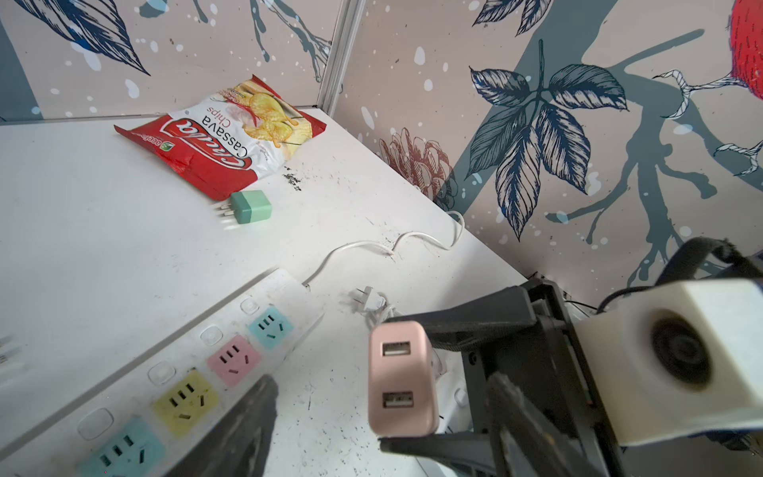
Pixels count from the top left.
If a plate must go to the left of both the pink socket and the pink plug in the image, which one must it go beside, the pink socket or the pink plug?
The pink socket

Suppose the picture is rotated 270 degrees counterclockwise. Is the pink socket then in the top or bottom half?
Top

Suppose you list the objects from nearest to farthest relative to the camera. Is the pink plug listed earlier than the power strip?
Yes

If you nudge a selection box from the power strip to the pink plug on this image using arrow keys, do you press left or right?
Right

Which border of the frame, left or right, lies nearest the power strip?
Left

